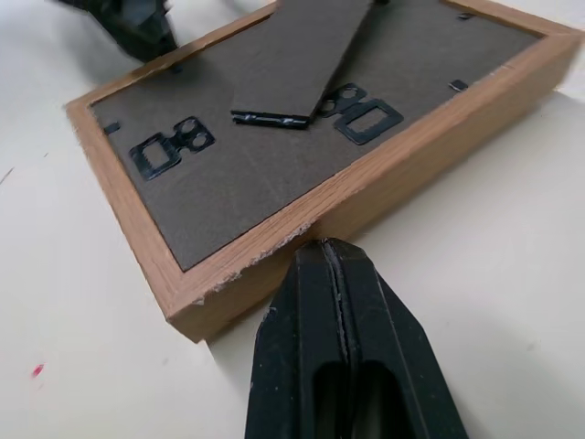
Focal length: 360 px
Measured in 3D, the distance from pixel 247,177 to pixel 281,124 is 1.0 inches.
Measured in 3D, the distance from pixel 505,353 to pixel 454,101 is 3.1 inches.
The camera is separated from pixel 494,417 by 3.6 inches.
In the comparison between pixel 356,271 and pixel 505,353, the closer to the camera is pixel 356,271.
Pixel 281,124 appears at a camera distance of 4.8 inches.
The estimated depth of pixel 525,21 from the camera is 5.4 inches.
